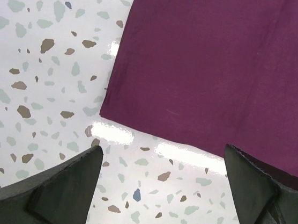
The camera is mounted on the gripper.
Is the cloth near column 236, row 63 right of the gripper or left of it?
right

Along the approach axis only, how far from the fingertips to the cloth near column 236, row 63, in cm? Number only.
17.4

